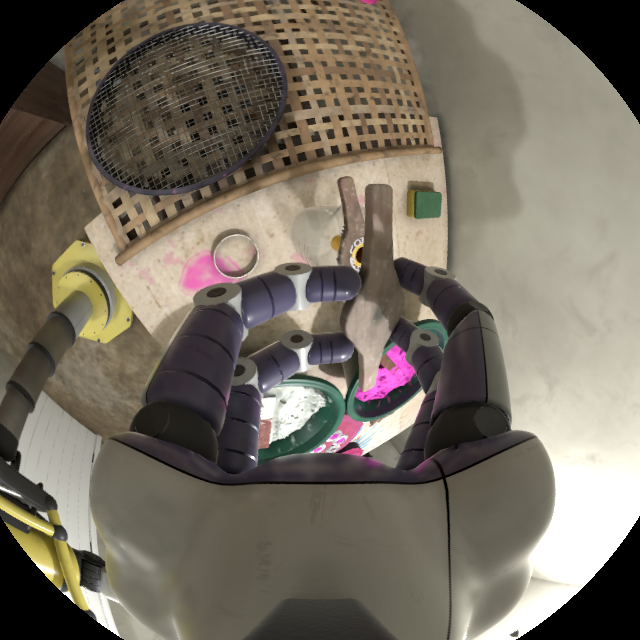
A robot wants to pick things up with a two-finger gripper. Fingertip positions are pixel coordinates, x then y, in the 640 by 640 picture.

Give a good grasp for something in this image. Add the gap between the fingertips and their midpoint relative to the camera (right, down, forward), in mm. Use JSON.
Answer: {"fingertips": [[420, 220], [422, 186]], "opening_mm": 85, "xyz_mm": [241, -275, 450]}

